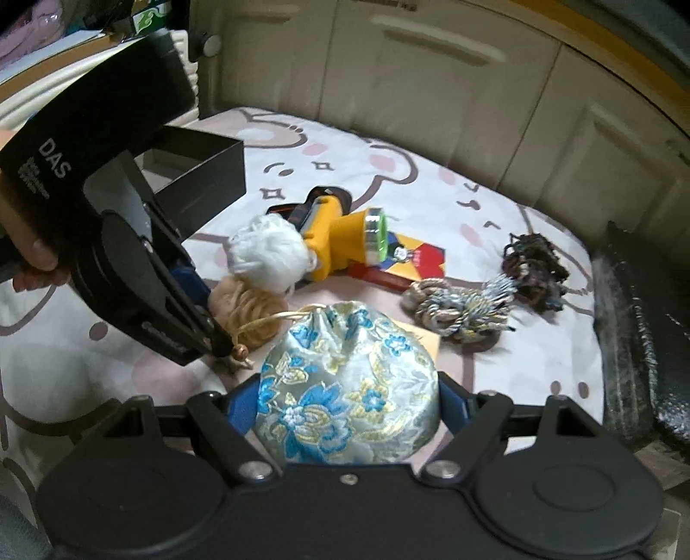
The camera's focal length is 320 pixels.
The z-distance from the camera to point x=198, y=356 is 15 centimetres.
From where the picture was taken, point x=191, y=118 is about 50 centimetres away.
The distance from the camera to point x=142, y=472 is 5 centimetres.
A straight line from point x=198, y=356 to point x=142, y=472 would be 11 centimetres long.
